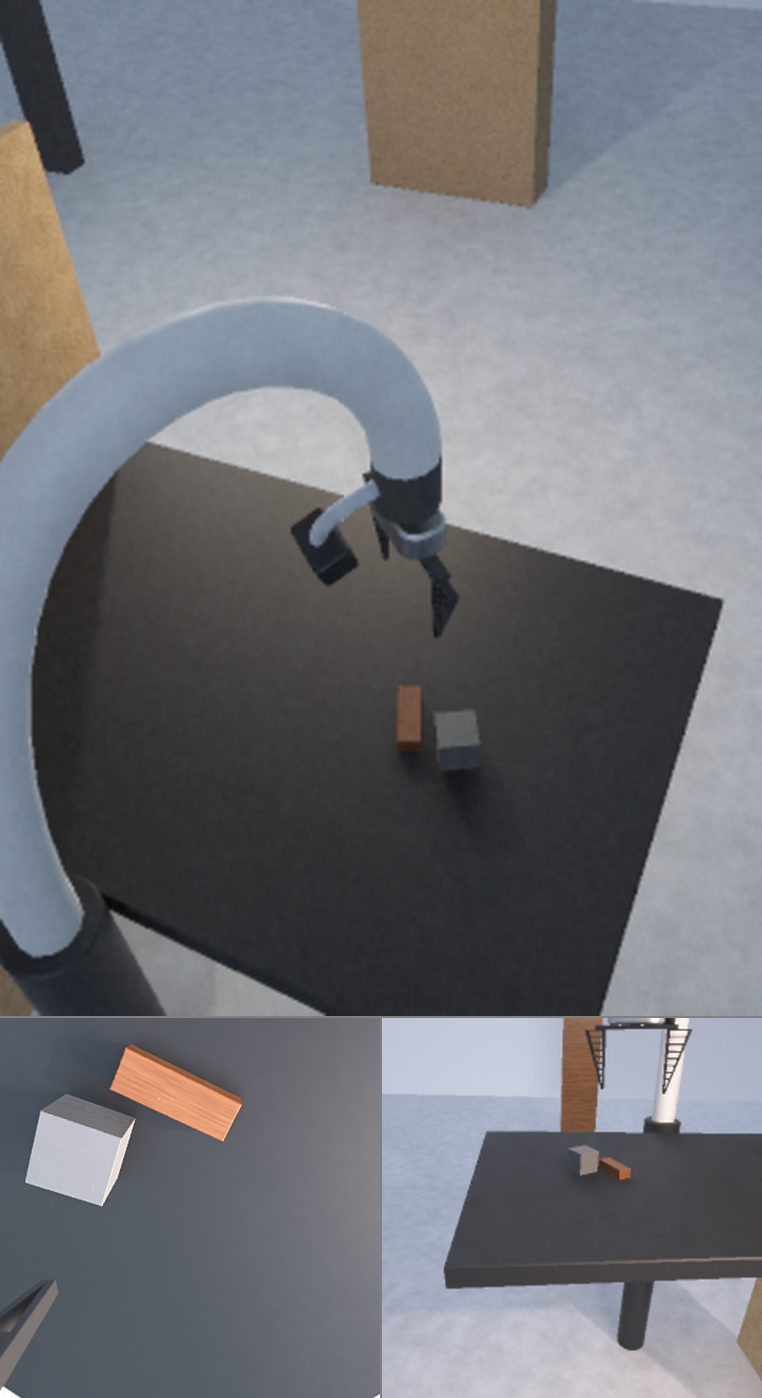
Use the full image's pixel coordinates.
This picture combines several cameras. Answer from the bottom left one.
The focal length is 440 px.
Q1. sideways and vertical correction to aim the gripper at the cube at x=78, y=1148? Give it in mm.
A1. 78 mm to the left, then 1 mm up.

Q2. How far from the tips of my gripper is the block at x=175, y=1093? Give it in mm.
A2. 133 mm.

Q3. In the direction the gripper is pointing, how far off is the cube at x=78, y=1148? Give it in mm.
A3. 103 mm.

